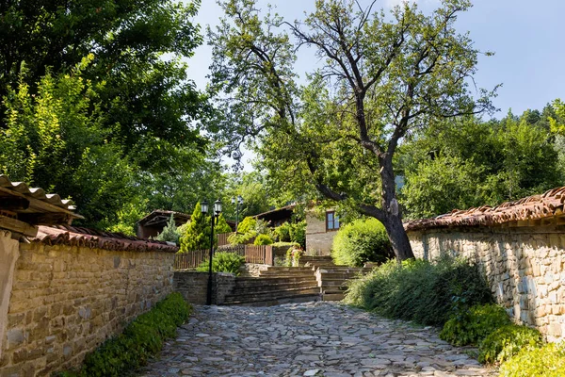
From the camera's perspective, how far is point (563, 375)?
4.33 m

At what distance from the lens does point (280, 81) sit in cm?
1459

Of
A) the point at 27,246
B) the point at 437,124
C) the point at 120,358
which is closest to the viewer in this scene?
the point at 27,246

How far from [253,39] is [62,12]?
18.0 feet

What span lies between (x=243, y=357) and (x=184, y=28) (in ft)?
38.0

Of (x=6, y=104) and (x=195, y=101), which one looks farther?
(x=195, y=101)

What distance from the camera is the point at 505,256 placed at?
7.50 meters

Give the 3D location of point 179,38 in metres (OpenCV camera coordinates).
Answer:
(-3.44, -5.00, 15.04)

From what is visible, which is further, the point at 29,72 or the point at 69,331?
the point at 29,72

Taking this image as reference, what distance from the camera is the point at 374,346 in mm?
7766

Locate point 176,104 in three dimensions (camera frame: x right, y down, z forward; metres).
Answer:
(-3.30, -2.63, 14.07)

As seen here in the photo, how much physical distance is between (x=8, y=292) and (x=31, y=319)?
552 millimetres

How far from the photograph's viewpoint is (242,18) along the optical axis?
1457 cm

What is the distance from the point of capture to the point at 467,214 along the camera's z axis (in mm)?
8828

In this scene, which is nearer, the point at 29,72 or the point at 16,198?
the point at 16,198

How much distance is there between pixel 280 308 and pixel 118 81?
26.8ft

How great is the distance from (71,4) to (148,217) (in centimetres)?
2326

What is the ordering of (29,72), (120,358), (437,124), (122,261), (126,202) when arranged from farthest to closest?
(437,124) > (29,72) > (126,202) > (122,261) > (120,358)

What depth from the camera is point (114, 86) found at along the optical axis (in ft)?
43.3

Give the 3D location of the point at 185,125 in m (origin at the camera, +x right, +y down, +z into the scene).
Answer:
(-3.09, -2.00, 14.43)

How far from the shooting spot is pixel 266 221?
3281 centimetres

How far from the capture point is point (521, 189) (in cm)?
2100

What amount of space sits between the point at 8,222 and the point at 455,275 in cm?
802
